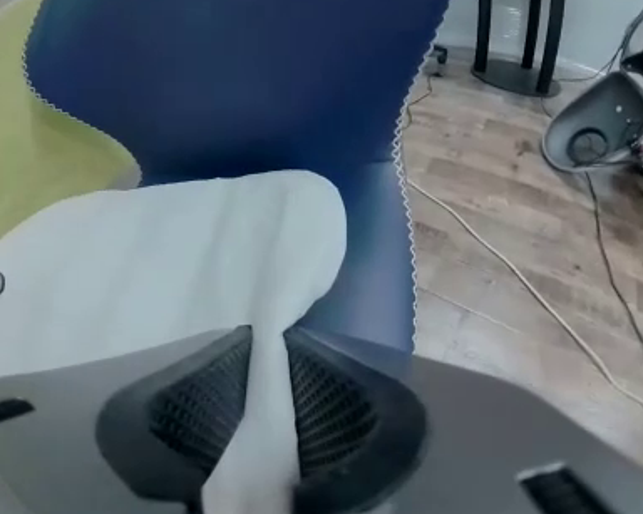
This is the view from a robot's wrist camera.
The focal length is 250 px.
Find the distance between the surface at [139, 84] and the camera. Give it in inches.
7.1 in
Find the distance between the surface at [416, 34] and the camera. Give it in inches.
5.5 in
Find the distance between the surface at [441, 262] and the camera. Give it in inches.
27.6 in
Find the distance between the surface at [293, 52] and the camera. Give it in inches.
6.4 in
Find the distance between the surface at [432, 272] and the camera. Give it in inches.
27.1 in
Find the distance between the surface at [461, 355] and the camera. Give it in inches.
22.5 in
